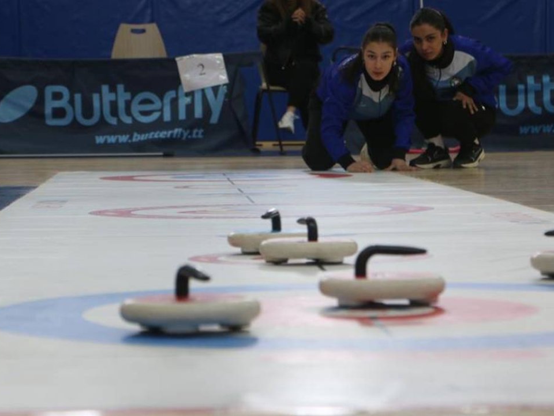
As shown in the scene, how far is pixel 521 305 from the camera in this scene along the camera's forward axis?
14.0ft

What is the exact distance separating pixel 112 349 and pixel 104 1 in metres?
22.8

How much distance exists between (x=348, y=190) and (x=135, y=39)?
42.3 feet

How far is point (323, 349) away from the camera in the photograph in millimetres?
3488

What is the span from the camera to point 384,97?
13482mm

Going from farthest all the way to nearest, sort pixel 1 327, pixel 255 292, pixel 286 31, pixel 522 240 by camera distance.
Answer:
1. pixel 286 31
2. pixel 522 240
3. pixel 255 292
4. pixel 1 327

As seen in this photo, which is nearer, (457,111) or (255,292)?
(255,292)

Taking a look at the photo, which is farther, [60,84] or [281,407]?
[60,84]

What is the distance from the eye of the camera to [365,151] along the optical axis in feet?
49.6

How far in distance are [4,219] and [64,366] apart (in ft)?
16.0

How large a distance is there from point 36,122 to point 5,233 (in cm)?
1353

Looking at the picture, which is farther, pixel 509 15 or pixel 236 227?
pixel 509 15

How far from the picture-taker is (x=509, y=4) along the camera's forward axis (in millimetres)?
26324

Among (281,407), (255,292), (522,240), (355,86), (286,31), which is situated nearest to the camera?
(281,407)

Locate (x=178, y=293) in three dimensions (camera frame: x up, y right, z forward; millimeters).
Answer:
(-122, -141, 3599)

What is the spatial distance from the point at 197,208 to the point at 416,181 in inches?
129

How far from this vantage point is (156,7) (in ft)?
84.9

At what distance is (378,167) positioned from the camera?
14.8 m

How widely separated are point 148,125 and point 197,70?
603 millimetres

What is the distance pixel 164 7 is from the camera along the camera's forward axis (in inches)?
1020

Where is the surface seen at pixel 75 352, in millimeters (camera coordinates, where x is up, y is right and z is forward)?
(-196, -273, 3438)

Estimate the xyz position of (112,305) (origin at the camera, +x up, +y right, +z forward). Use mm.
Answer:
(-167, -280, 4322)

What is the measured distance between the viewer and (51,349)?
3.49 metres
